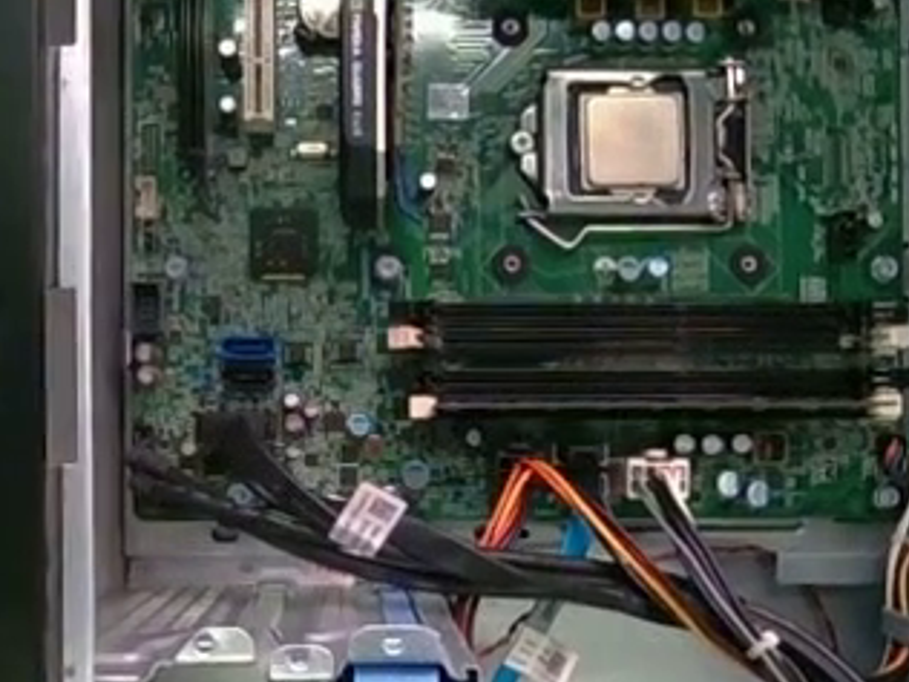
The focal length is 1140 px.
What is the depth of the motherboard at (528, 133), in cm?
36.1
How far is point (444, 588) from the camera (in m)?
0.300
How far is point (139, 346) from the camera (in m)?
0.346
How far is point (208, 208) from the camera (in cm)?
35.6
